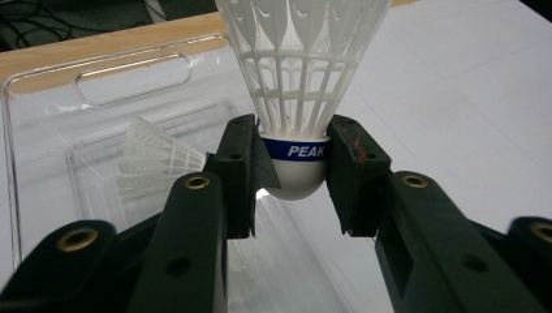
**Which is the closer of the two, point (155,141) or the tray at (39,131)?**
point (155,141)

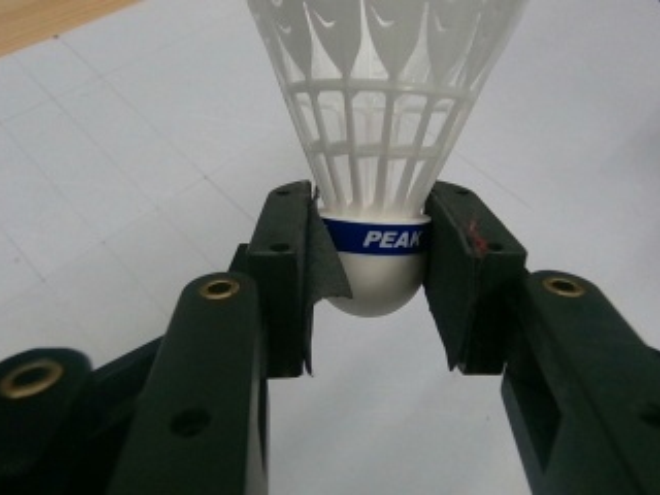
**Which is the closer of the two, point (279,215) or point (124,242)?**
point (279,215)

